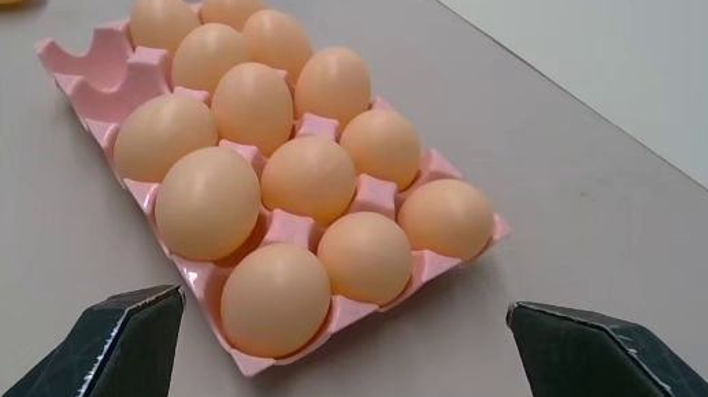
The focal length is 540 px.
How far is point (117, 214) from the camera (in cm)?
25.6
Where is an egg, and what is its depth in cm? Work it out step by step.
Pixel: (277, 292)
Edges: (275, 244), (275, 356)
Span in the image = 356 - 244 = 112 px
Physical span: about 4.1 cm
Depth = focal length * physical span / span in the image = 540 * 4.1 / 112 = 19.8 cm
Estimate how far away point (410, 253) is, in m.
0.218
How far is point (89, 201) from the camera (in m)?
0.259
